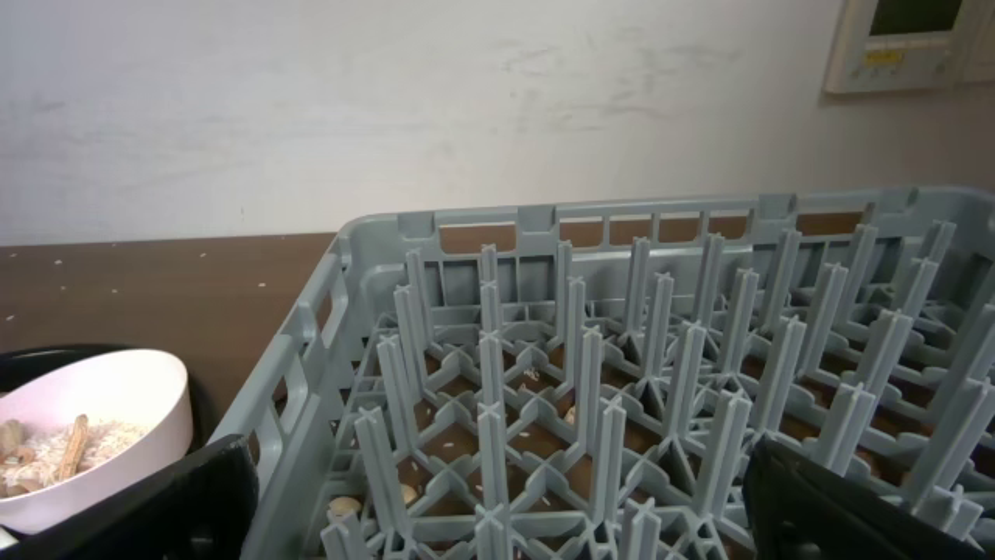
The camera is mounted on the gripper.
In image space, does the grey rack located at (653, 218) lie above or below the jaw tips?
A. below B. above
B.
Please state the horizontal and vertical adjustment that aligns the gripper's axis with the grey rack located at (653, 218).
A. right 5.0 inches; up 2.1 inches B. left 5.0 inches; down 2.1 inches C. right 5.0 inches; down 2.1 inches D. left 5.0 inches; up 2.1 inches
C.
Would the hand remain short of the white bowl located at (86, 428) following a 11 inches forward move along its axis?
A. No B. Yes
A.
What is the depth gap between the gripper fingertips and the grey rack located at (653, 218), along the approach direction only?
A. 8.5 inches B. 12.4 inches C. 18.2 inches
B.
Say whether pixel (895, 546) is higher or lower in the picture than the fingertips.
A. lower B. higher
A.
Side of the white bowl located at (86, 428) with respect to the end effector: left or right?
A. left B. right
A.
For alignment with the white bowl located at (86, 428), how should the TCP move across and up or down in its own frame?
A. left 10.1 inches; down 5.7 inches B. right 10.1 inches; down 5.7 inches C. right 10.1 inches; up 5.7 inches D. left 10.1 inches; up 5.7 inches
A.
